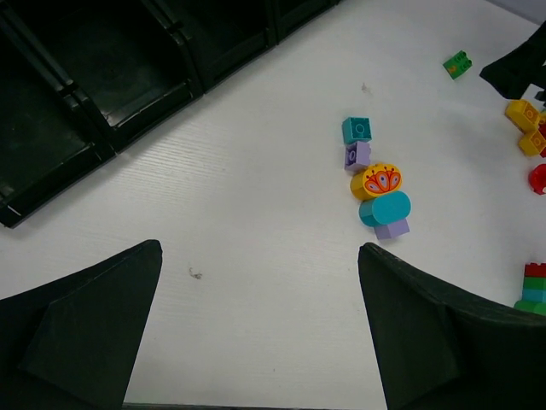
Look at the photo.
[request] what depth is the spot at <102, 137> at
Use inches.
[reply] About 12.8 in.
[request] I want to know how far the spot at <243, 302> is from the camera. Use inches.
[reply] About 15.4 in.
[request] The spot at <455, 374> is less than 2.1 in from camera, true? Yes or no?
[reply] No.
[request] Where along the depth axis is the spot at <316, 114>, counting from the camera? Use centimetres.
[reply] About 45.7 cm.
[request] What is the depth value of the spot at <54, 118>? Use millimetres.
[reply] About 357 mm.
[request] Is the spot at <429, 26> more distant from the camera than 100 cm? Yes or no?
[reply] No.
